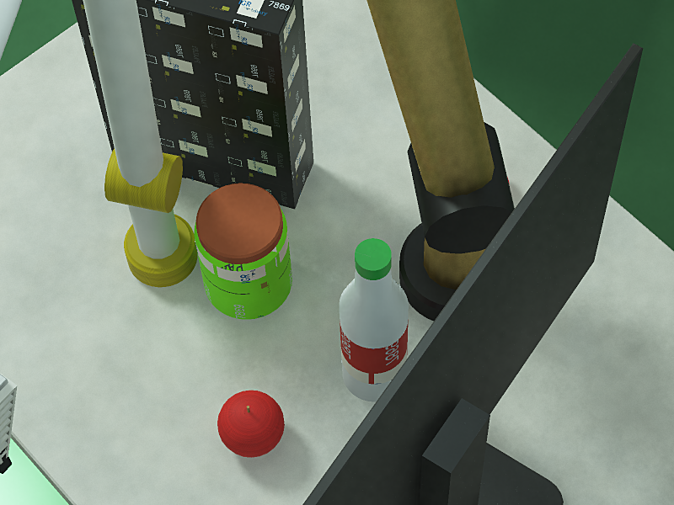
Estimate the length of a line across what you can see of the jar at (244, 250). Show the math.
Actual size ≈ 8.2 cm
Endpoints: (198, 256), (288, 246)
Apparent size = sqrt((288 - 198)^2 + (256 - 246)^2) = 91 px
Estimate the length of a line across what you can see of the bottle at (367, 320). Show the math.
Actual size ≈ 5.8 cm
Endpoints: (339, 320), (407, 320)
Apparent size = 407 - 339 = 68 px
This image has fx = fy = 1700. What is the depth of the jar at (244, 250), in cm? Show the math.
Distance = focal length * actual size / apparent size = 1700 * 8.2 / 91 = 153.2 cm
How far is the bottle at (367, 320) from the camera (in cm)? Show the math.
Distance = focal length * actual size / apparent size = 1700 * 5.8 / 68 = 145.0 cm
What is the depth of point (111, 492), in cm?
153.3
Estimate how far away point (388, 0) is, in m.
1.184
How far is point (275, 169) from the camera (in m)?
1.614
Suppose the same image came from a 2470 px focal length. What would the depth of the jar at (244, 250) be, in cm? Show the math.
Distance = focal length * actual size / apparent size = 2470 * 8.2 / 91 = 222.6 cm
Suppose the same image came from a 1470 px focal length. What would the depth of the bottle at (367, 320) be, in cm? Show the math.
Distance = focal length * actual size / apparent size = 1470 * 5.8 / 68 = 125.4 cm
